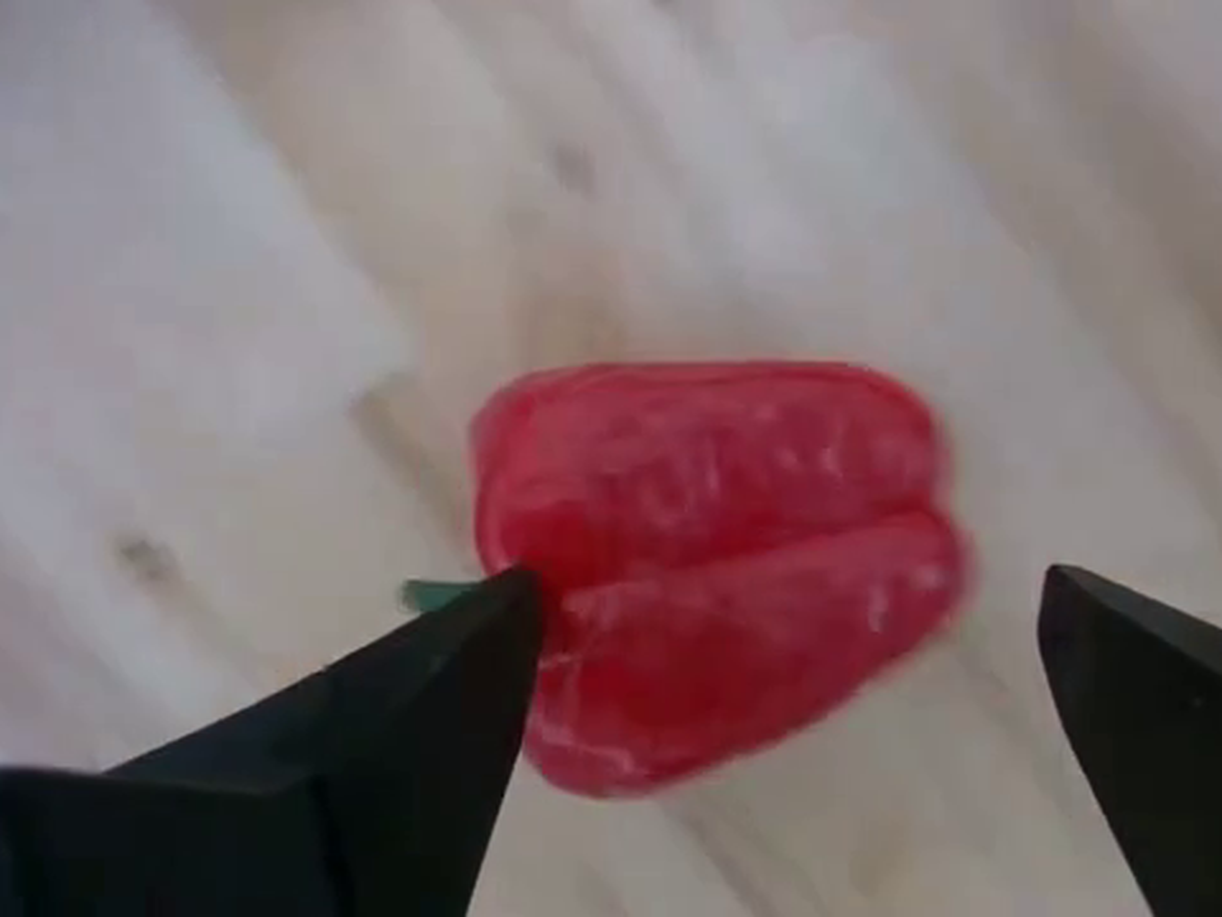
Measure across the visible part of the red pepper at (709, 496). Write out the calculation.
Real span ≈ 6.3 cm
Edges: (678, 364), (769, 743)
Span in the image = √((769 - 678)² + (743 - 364)²) = 390 px
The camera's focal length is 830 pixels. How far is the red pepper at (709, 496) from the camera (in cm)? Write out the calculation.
Depth = focal length · real span / span in the image = 830 · 6.3 / 390 = 13.4 cm
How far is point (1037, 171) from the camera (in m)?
0.17
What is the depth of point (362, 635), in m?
0.17
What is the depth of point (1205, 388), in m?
0.17
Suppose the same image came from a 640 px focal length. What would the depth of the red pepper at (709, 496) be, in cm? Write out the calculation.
Depth = focal length · real span / span in the image = 640 · 6.3 / 390 = 10.3 cm
